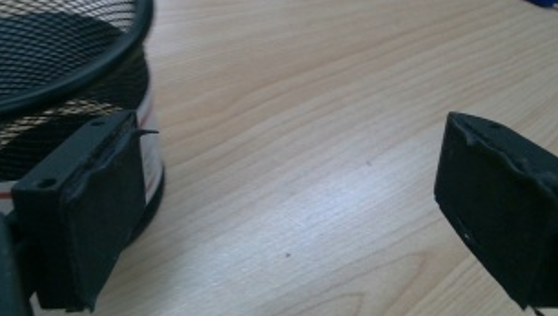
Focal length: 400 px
Tell me the distance from the viewpoint to the surface at (509, 198).
It's 7.7 centimetres away.

Tell me the distance from the viewpoint to the surface at (81, 42).
It's 14.2 centimetres away.

Tell me the distance from the viewpoint to the surface at (225, 68).
It's 24.9 centimetres away.

